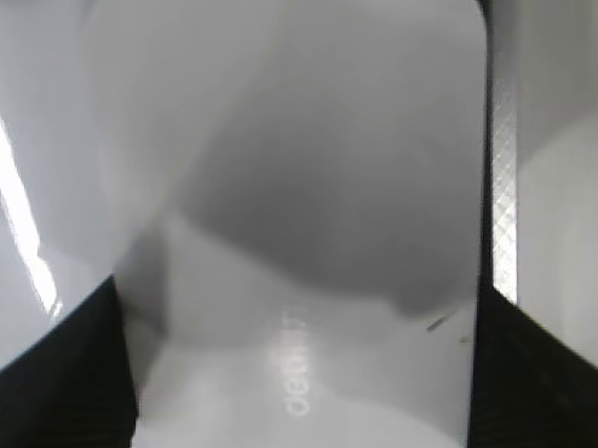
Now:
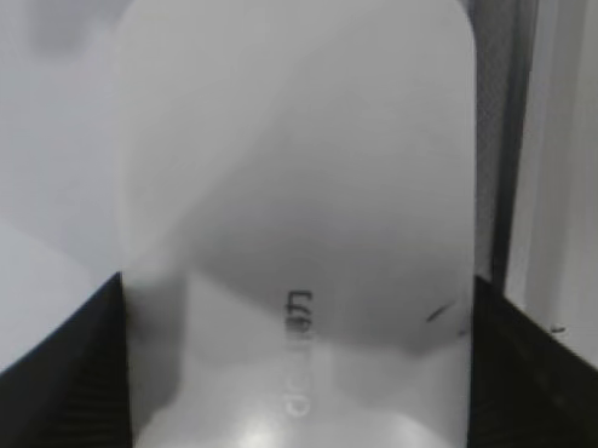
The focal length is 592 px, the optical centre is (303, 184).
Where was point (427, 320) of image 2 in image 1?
moved
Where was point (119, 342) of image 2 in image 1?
on the gripper
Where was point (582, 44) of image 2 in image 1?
out of view
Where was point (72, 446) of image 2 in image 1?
on the gripper
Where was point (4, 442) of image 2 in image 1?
on the gripper
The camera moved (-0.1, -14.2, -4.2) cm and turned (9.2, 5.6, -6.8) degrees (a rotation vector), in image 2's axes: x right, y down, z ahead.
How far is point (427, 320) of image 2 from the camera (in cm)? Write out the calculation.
Same point in image 1: it moved, so can't triangulate
Estimated depth ≈ 10.3 cm
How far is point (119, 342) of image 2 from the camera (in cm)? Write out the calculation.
Same point in image 1: it moves with the camera, so can't triangulate
Estimated depth ≈ 9.8 cm
